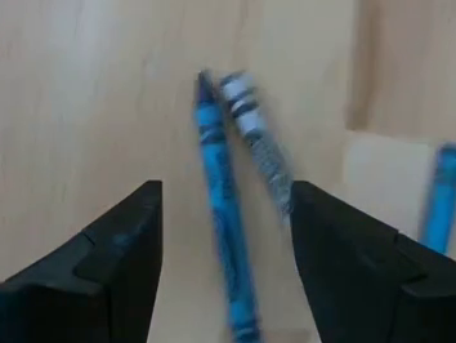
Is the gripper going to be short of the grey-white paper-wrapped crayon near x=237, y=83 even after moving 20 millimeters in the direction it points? Yes.
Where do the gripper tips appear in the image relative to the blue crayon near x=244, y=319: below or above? Above.
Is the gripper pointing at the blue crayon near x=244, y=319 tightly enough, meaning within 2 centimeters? No.
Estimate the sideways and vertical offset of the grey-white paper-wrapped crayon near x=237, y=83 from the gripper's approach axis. 4 millimeters to the right, then 24 millimeters up.
